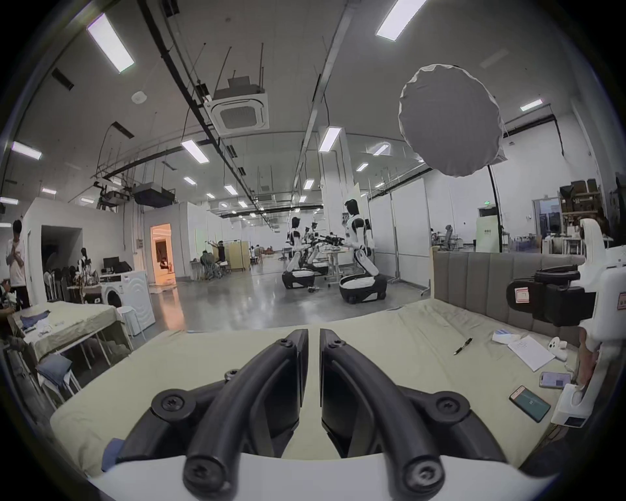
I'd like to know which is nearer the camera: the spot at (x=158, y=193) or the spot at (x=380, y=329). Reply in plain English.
the spot at (x=380, y=329)
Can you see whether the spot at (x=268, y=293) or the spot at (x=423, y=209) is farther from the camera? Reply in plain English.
The spot at (x=268, y=293) is further away.
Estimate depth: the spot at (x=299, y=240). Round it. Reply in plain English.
The camera is 4.0m from the spot at (x=299, y=240).
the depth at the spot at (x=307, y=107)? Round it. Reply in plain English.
Roughly 4.7m from the viewpoint.
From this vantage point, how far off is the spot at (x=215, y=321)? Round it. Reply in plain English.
Looks like 2.4m.
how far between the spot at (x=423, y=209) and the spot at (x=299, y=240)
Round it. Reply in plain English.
I'd say 2.5m.
